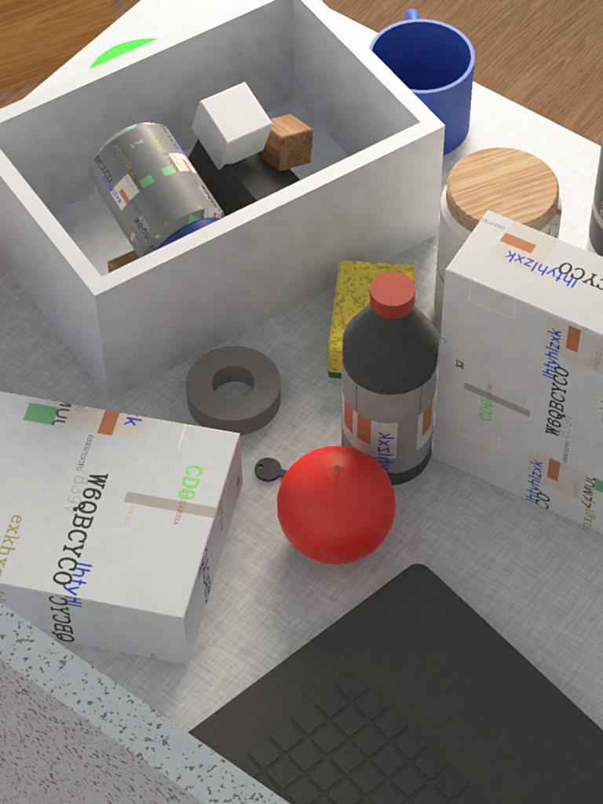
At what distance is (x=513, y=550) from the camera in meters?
1.449

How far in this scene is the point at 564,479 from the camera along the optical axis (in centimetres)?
143.3

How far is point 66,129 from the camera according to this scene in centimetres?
158.9

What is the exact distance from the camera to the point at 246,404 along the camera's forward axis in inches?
59.29

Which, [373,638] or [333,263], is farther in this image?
[333,263]

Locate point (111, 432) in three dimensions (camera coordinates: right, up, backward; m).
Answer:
(-0.133, -0.021, -1.440)

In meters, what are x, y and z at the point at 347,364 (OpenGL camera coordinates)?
(0.031, 0.025, -1.403)

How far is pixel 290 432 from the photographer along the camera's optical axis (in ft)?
4.967

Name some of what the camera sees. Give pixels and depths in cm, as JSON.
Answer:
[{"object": "bottle", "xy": [390, 379], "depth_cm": 138.6}, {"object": "block", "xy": [287, 143], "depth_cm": 158.4}]

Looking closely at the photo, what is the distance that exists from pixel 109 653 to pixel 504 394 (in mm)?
321

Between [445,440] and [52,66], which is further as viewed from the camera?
[52,66]

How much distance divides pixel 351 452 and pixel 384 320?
10.2 centimetres

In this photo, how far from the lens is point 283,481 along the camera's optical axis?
1420 mm

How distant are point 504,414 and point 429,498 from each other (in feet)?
0.325

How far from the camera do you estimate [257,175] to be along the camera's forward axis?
62.36 inches

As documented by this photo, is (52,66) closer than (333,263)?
No

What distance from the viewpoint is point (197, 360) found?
1531 millimetres

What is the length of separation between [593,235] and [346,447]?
0.280m
